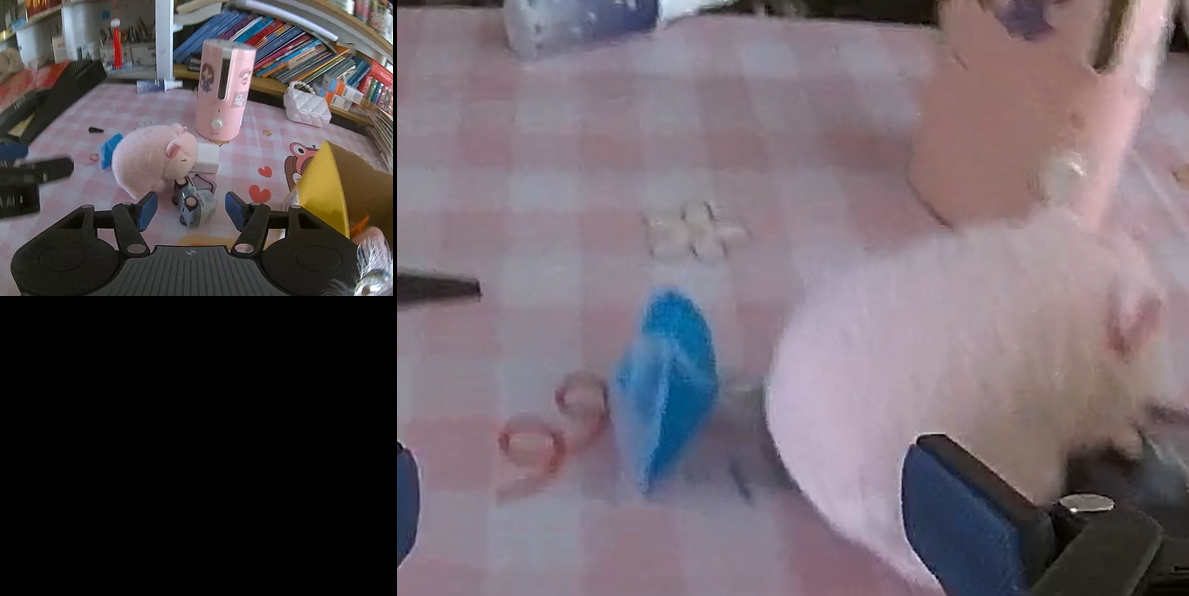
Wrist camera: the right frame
**Question:** how long is the thing, the small blue pouch near <661, 397>
**Answer:** approximately 49 millimeters

**Question:** Which is closest to the camera between the plush pig near <951, 361> and the black cone near <432, 287>?
**Answer:** the plush pig

**Question:** Camera distance of the small blue pouch near <661, 397>?
**Answer:** approximately 262 millimeters

**Question:** For a two-finger grasp, how wide is the small blue pouch near <661, 397>?
**Answer:** approximately 29 millimeters

**Question:** Calculate the distance from the black cone near <432, 287> to the small blue pouch near <661, 397>.
**Answer:** approximately 104 millimeters

